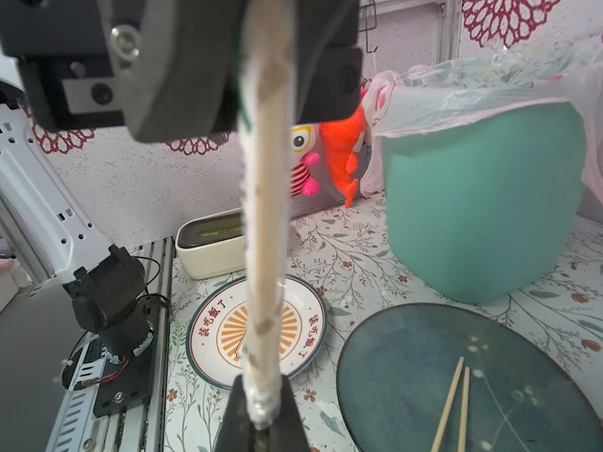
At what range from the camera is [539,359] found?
0.339 metres

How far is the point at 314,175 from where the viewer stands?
69.6 centimetres

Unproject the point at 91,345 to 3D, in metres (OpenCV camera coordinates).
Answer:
(-0.338, 0.179, 0.440)

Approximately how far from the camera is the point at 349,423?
11.68 inches

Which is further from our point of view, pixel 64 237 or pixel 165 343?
pixel 165 343

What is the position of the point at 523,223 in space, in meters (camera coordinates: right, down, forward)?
(0.245, -0.002, 0.375)

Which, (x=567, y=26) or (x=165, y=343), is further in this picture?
(x=567, y=26)

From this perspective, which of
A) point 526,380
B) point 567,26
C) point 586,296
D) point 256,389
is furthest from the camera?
point 567,26

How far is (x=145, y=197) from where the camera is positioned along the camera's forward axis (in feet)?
2.129

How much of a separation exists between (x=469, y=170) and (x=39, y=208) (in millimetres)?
475

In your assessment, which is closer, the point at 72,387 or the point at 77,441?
the point at 77,441

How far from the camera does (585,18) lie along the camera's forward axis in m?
0.532

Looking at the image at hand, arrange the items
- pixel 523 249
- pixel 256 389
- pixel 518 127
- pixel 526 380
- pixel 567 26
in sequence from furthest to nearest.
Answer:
pixel 567 26, pixel 523 249, pixel 526 380, pixel 518 127, pixel 256 389

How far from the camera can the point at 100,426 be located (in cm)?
33.1

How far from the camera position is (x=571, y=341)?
0.381m

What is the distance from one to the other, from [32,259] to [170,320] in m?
0.403

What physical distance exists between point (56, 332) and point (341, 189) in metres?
0.620

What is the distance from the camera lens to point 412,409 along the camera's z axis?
321 millimetres

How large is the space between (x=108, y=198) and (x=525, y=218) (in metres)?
0.727

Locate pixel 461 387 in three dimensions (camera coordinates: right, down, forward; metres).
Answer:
(0.162, 0.156, 0.338)

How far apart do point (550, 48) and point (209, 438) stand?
584 millimetres

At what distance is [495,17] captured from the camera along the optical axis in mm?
653

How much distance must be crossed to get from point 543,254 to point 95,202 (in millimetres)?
791
